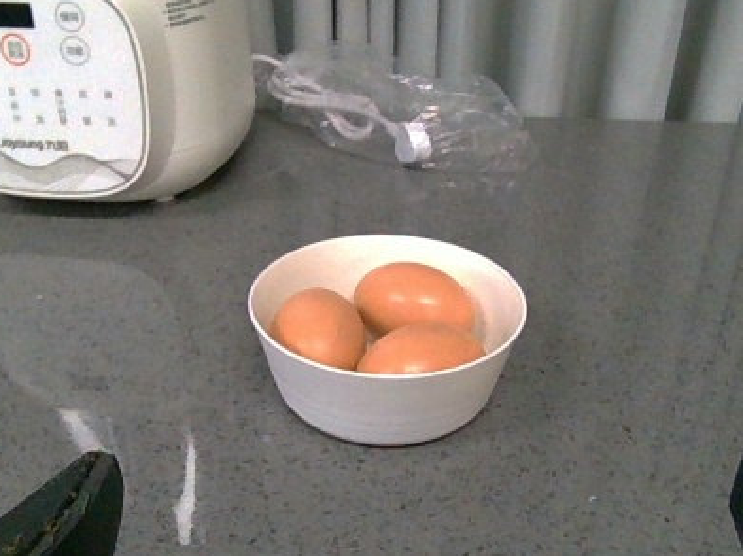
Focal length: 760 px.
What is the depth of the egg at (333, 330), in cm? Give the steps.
True span ≈ 4.1 cm
Opposite edges: (282, 305), (363, 346)
Span in pixels = √((363 − 282)² + (346 − 305)²) = 91 px
Distance = focal length × true span / span in pixels = 760 × 4.1 / 91 = 34.2 cm
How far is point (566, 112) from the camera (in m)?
0.732
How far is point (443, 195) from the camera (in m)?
0.543
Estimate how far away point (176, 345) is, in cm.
37.6
